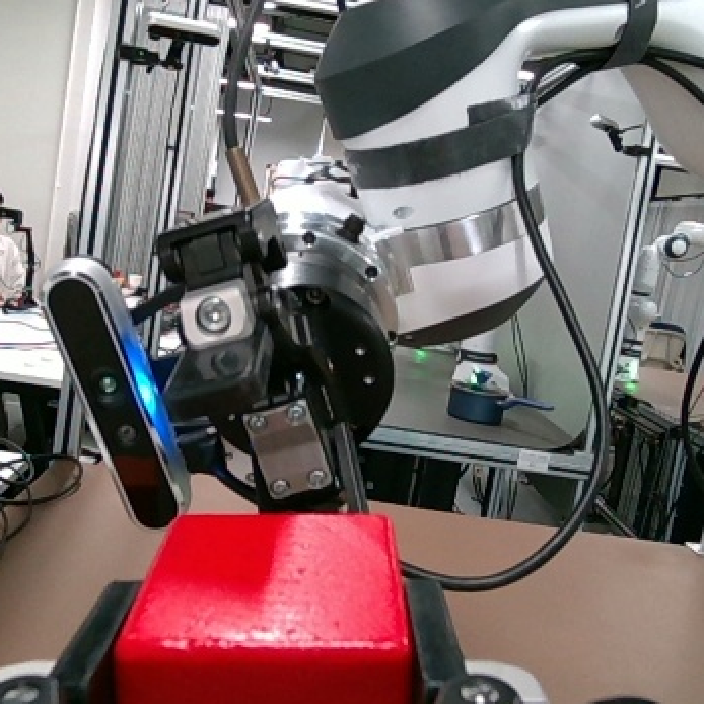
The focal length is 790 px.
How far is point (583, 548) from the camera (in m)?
1.337
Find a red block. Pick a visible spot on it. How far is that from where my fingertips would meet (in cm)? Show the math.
Where the fingertips would meet: pixel (271, 622), depth: about 16.4 cm
Red block: pixel (264, 656), depth: about 12.1 cm
Forward = object depth - fingertip depth = 12.1 - 16.4 = -4.3 cm
Right of the fingertips: about 0.2 cm
Down from the fingertips: about -1.1 cm
Distance = sqrt(forward^2 + right^2 + down^2) = sqrt((-4.3)^2 + 0.2^2 + (-1.1)^2) = 4.4 cm
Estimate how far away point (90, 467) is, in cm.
135.2
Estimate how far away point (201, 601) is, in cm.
13.3
